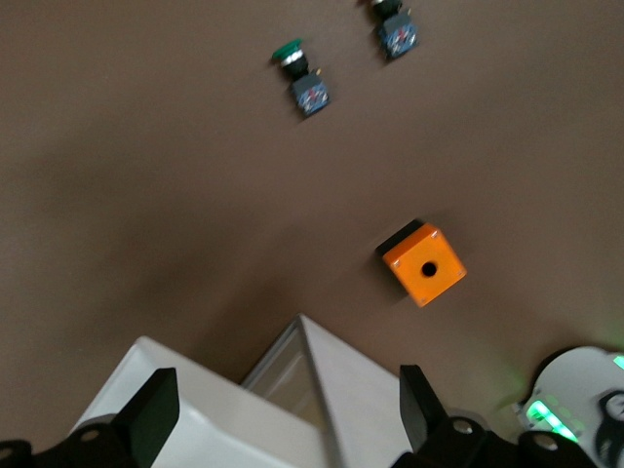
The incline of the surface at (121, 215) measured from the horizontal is 0 deg.
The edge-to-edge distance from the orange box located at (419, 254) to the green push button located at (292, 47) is 25.6 cm.
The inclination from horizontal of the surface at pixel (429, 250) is 2 deg.
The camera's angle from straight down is 18 deg.
